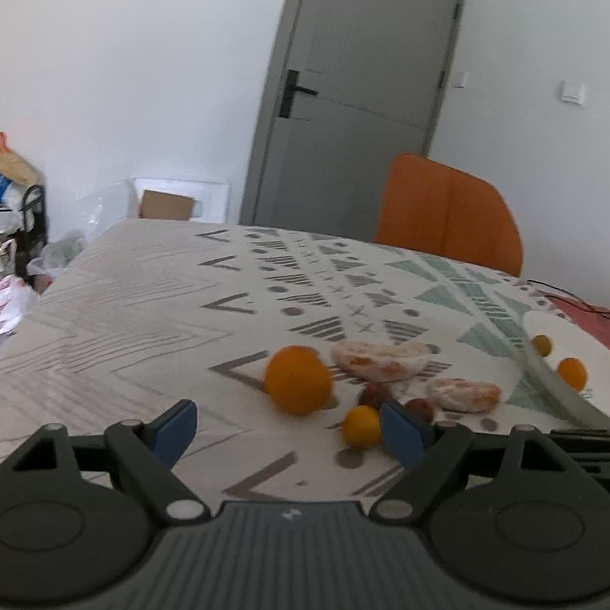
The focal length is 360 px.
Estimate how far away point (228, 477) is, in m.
0.164
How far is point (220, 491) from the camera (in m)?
0.156
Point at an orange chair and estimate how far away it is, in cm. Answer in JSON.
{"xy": [448, 211], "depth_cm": 81.2}
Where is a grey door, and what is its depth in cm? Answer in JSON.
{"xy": [352, 106], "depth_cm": 142.8}
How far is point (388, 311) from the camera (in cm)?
33.4
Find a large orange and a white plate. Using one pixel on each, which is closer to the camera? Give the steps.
Large orange: at (299, 379), depth ≈ 19.8 cm
White plate: at (592, 346), depth ≈ 33.9 cm
Depths: 19.8 < 33.9
Answer: large orange
